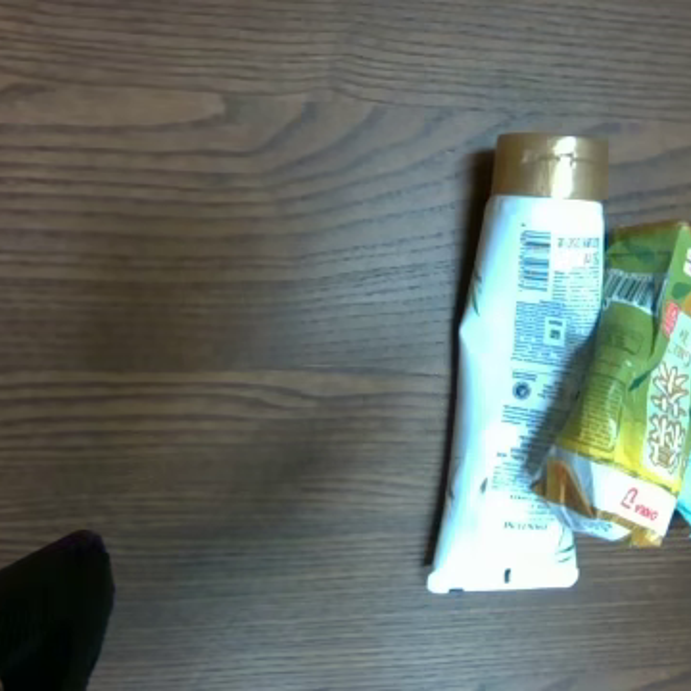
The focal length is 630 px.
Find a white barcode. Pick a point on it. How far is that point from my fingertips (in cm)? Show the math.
Where the fingertips would meet: at (420, 568), depth: about 9.5 cm
White barcode: at (536, 240), depth: about 25.7 cm
Forward = object depth - fingertip depth = 25.7 - 9.5 = 16.2 cm
Right of the fingertips: about 4.6 cm
Down from the fingertips: about -7.8 cm
Total distance = sqrt(forward^2 + right^2 + down^2) = sqrt(16.2^2 + 4.6^2 + (-7.8)^2) = 18.6 cm
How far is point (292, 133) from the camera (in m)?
0.279
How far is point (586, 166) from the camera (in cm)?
25.8
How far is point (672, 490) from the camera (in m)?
0.257
